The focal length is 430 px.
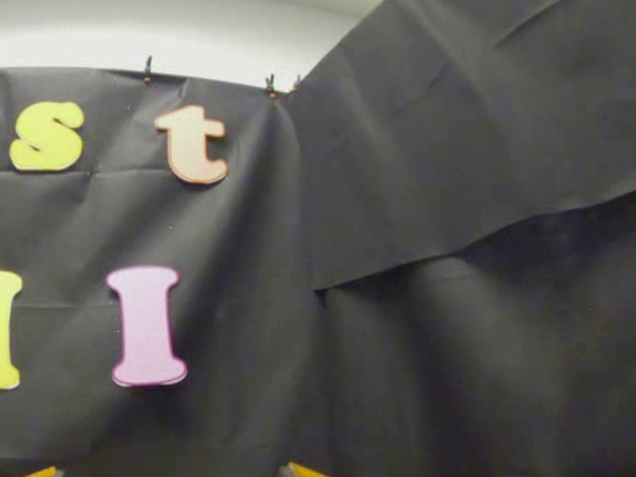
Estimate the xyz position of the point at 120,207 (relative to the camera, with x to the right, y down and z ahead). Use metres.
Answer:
(-0.477, -0.098, 0.958)

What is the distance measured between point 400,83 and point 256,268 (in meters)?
0.622

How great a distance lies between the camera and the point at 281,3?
1932 millimetres

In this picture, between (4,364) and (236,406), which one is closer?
(4,364)

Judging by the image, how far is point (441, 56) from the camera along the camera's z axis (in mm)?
793

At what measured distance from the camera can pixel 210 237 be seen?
3.320 ft

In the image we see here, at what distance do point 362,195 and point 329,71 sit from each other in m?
0.462

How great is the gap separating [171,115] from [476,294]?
96.0cm

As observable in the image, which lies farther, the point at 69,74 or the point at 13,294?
the point at 69,74

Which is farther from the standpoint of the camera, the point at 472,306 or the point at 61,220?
the point at 61,220

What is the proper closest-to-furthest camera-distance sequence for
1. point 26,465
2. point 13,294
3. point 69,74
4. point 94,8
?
point 26,465, point 13,294, point 69,74, point 94,8

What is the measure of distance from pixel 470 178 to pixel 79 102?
3.397ft

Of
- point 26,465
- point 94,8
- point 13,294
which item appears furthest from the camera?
point 94,8

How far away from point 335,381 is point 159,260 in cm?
53.2

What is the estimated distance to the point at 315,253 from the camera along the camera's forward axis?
1.080 m

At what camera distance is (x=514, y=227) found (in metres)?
0.637

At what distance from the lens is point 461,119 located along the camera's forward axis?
750 mm

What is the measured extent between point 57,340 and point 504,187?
96.0cm

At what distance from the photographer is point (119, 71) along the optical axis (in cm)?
113.6

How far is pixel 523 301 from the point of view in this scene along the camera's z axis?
60.4cm

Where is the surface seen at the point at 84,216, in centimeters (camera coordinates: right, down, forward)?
(-56.2, -7.6, 92.4)

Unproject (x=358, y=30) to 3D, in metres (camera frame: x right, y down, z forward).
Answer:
(0.167, -0.637, 1.040)

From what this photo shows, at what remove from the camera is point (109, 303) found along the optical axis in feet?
2.837
